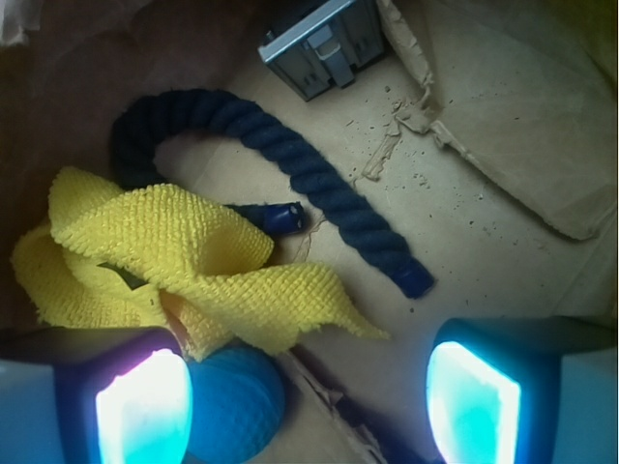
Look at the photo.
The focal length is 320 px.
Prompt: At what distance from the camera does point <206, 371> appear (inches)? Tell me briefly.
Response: 4.3 inches from the camera.

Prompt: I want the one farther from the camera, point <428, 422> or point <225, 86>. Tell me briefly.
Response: Point <225, 86> is further away.

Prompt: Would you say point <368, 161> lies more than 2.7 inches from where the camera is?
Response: yep

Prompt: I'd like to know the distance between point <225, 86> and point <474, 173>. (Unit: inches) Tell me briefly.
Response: My estimate is 4.5 inches.

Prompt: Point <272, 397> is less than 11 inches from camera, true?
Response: yep

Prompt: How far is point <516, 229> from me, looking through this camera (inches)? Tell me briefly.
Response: About 4.6 inches from the camera.

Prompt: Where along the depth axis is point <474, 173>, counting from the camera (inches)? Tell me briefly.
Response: 4.9 inches.

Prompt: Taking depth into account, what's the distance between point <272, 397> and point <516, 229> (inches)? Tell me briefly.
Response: My estimate is 4.3 inches.

